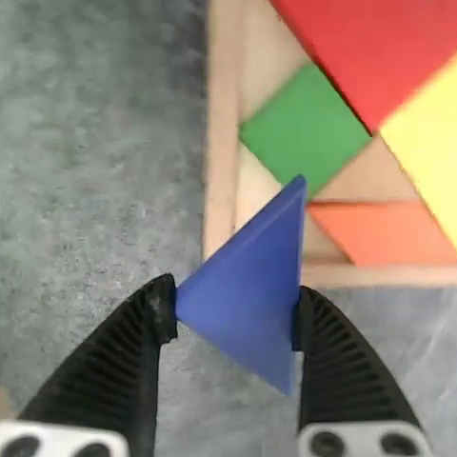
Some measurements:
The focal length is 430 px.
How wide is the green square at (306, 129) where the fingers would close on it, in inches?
The span of the green square at (306, 129) from edge to edge is 1.4in.
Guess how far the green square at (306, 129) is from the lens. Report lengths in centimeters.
The depth of the green square at (306, 129) is 15.6cm.
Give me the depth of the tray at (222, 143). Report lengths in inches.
In this image, the depth of the tray at (222, 143) is roughly 6.0in.
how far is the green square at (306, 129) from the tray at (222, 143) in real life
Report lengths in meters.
The tray at (222, 143) and the green square at (306, 129) are 0.031m apart.
